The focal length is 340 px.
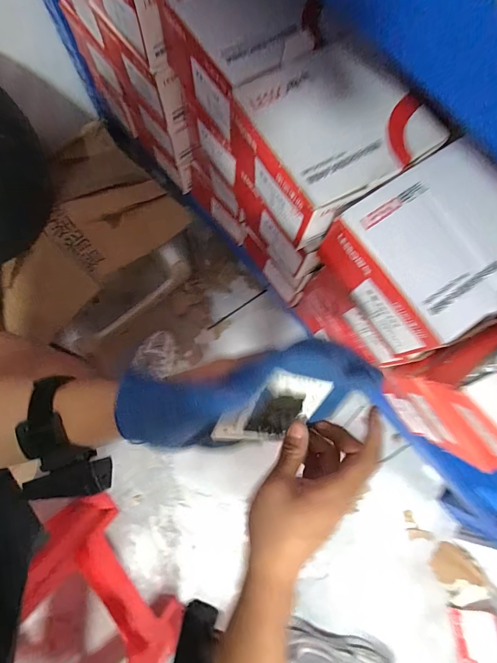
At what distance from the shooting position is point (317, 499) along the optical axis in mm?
266

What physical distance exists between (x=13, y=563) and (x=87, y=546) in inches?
15.68

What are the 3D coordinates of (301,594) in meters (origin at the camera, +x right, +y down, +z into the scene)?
(0.132, 0.656, 0.859)

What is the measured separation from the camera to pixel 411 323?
0.36 m

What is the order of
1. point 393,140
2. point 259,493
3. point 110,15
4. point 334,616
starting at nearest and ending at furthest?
point 259,493 < point 393,140 < point 110,15 < point 334,616

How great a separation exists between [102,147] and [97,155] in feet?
0.08

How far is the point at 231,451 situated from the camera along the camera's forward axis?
0.87 m

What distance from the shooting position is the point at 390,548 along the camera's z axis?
873mm

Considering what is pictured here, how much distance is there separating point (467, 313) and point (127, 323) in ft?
2.50

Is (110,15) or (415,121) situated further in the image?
(110,15)

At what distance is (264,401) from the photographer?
288 mm

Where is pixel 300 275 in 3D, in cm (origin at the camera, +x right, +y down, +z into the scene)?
(8.3, -8.9, 55.3)

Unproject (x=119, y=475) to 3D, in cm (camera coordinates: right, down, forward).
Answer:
(-32.1, 35.7, 85.2)

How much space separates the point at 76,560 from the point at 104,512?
152 millimetres

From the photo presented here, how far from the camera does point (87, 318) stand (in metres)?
0.85

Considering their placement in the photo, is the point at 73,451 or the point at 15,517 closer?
the point at 73,451

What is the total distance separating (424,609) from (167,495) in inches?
27.41

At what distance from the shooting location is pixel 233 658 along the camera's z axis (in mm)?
251

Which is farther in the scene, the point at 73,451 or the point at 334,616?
the point at 334,616

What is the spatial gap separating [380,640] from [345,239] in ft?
3.19

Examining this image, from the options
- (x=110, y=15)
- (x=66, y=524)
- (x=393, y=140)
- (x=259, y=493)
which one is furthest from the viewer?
(x=66, y=524)

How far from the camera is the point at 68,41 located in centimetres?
77.4

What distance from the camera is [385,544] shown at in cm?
87.3
